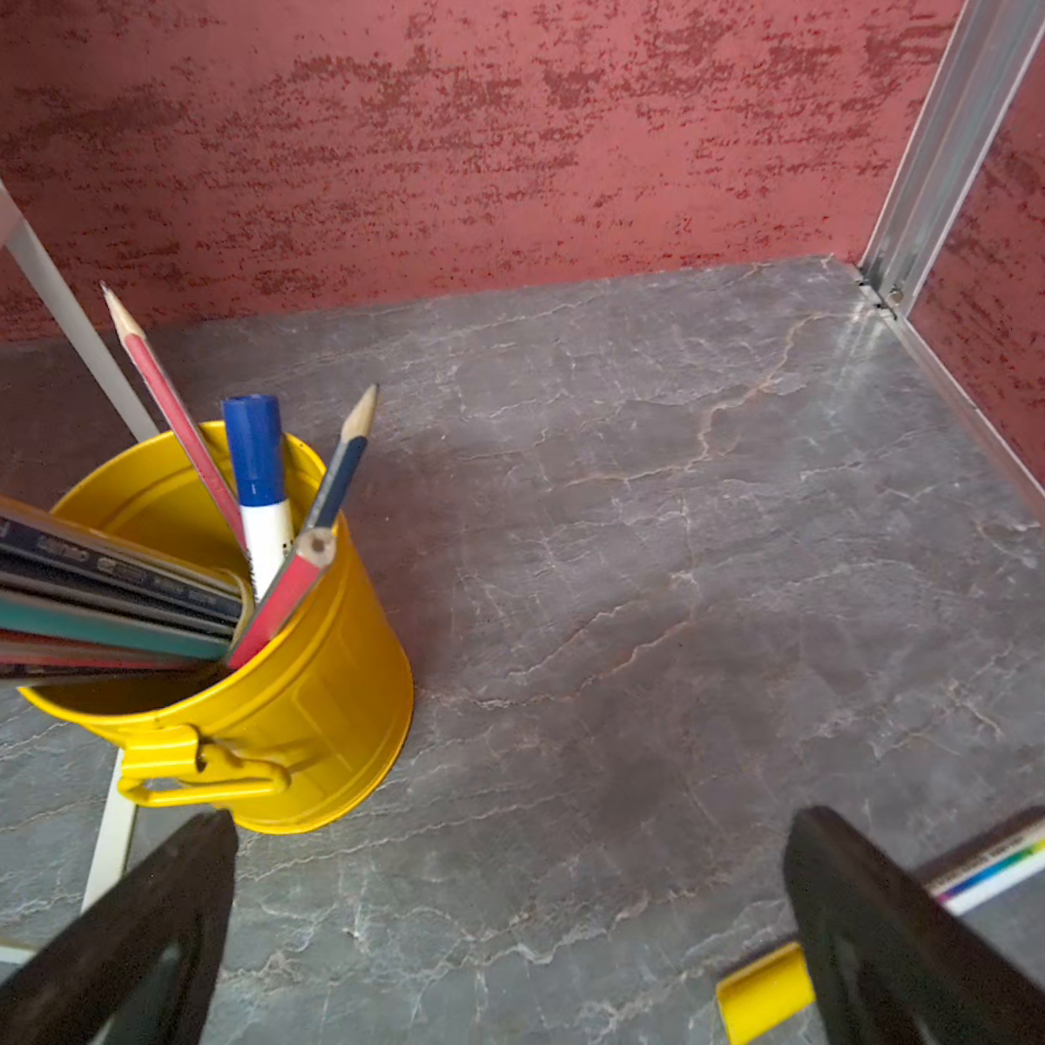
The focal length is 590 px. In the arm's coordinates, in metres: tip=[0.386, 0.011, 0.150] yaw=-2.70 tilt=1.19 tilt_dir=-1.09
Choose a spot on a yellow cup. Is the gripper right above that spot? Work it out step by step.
Yellow cup: at (277, 745)
Spot straight below the gripper: (542, 962)
Gap right in the picture ≈ -0.073 m
Gap up in the picture ≈ 0.040 m
Picture right, in the arm's axes = (cos(yaw), sin(yaw)) = (cos(-2.70), sin(-2.70)) = (-0.904, -0.427)
Picture up, in the arm's axes = (-sin(yaw), cos(yaw)) = (0.427, -0.904)
Move = gap right × picture right + gap up × picture up = -0.073 × (-0.904, -0.427) + 0.040 × (0.427, -0.904) = (0.083, -0.005) m
New position = tip + move = (0.386, 0.011) + (0.083, -0.005) = (0.469, 0.006) m
Distance to move = √(0.083² + (-0.005)²) = 0.083 m
Lined up (within 0.02 m)? 0.083 ≥ 0.02, so no
